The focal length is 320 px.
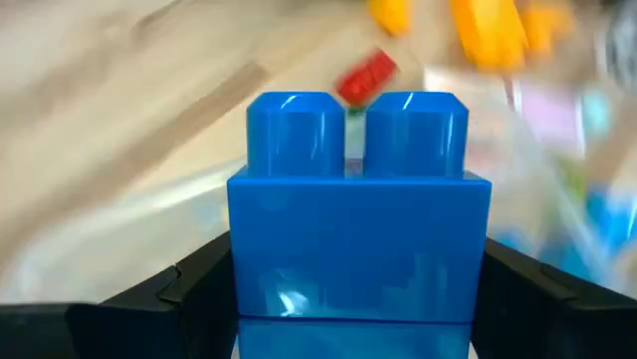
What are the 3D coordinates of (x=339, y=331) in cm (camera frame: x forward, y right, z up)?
(8.5, 0.5, -3.9)

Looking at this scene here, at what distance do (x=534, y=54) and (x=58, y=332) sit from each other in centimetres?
51.8

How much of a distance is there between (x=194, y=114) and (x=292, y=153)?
0.843ft

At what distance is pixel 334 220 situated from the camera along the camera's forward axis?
7.8 centimetres

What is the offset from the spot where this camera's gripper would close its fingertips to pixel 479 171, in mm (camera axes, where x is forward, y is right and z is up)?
(212, 149, 31)

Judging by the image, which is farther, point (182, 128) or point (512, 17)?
point (512, 17)

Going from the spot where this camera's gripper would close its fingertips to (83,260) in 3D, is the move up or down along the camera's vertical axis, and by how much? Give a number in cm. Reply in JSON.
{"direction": "down", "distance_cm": 4.2}

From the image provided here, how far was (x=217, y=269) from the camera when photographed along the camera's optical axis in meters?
0.072

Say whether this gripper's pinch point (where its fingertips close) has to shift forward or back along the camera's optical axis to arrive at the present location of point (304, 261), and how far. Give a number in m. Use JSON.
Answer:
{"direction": "back", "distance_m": 0.029}

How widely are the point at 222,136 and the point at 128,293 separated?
0.255m

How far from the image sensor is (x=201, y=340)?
6.5 centimetres

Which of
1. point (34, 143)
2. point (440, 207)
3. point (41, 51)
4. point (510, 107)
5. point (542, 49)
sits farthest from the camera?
point (542, 49)

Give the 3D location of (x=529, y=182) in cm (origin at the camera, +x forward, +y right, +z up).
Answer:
(35.1, 22.9, 0.0)

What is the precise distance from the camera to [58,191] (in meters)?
0.261

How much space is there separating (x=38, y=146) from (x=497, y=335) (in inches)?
13.60

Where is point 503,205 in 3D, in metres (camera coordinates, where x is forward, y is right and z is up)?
(0.336, 0.191, -0.024)

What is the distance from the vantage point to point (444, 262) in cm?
7.9

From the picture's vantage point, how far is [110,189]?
0.269m

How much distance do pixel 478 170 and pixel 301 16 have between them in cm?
25.2

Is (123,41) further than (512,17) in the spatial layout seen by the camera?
No

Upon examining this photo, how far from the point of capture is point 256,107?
79 millimetres

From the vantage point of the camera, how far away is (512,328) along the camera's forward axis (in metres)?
0.069

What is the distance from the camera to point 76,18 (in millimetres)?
308

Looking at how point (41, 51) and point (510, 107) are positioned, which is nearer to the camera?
point (41, 51)

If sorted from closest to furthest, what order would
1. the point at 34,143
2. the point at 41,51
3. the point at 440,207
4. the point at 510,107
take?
the point at 440,207
the point at 34,143
the point at 41,51
the point at 510,107

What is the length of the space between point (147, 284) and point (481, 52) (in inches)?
16.36

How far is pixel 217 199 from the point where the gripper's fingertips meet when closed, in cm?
20.1
